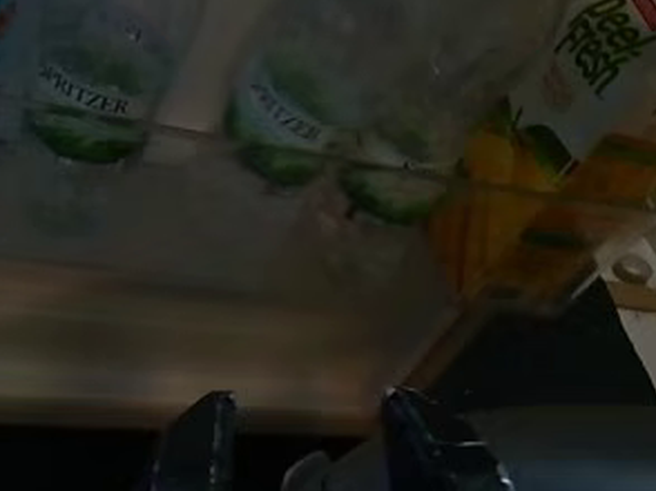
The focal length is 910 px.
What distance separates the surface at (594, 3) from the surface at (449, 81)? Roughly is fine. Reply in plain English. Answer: Between the surface at (594, 3) and the surface at (449, 81), the distance is 7 centimeters.
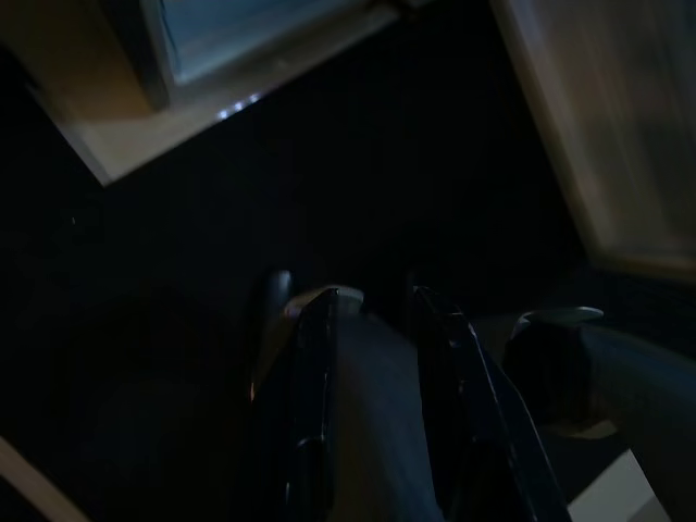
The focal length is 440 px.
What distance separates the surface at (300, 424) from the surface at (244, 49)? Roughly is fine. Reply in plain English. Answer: Between the surface at (300, 424) and the surface at (244, 49), the distance is 51 centimeters.
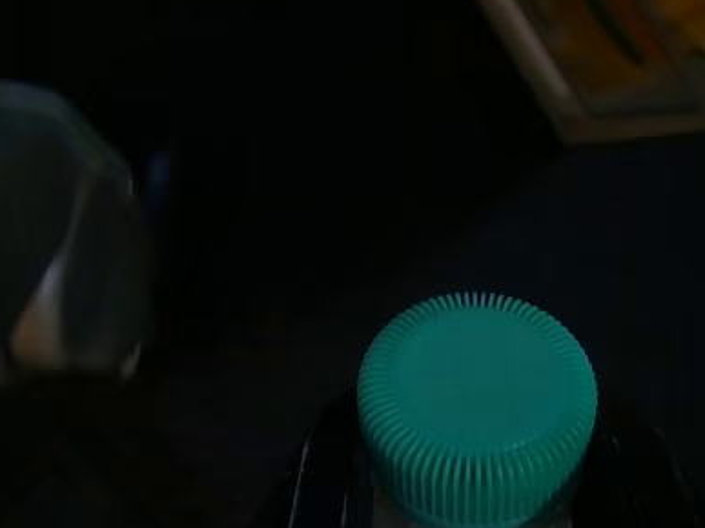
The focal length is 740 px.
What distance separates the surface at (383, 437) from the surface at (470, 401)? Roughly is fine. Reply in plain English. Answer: Between the surface at (383, 437) and the surface at (470, 401), the distance is 1 centimeter.
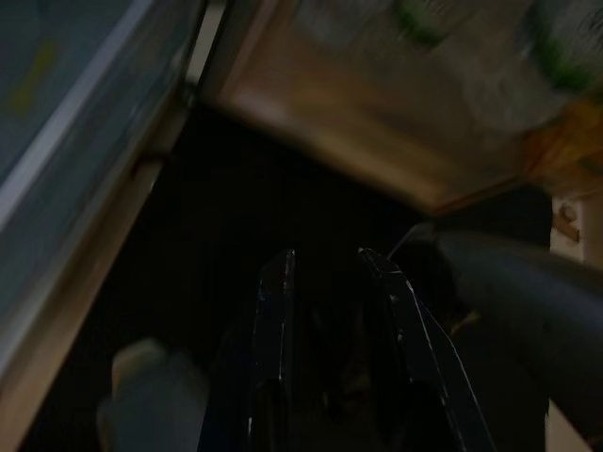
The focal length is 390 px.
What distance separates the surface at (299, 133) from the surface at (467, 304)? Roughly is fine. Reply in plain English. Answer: Between the surface at (299, 133) and the surface at (467, 304), the distance is 40 centimeters.
